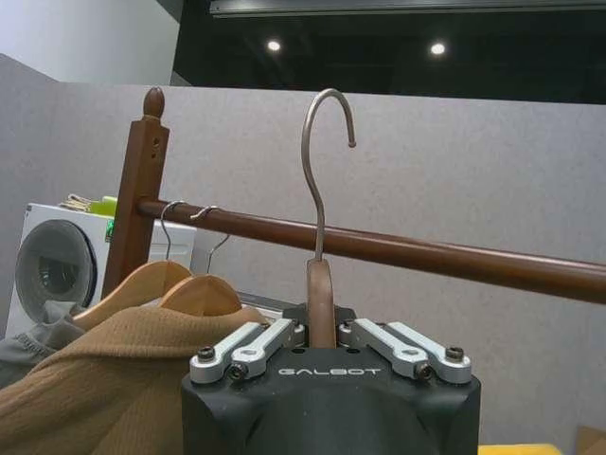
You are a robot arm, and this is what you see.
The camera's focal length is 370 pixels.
Which of pixel x=106, y=218 or pixel x=28, y=85 is the shorter distance from the camera?

Pixel x=106, y=218 is closer to the camera.

Range to pixel x=48, y=198?

It's about 2.41 m away.

From the camera's point of view, is pixel x=207, y=136 or pixel x=31, y=316 farther away?

Pixel x=207, y=136, I'd say.

From this vantage point, how far off is pixel x=590, y=131?

I'd estimate 1.66 m.

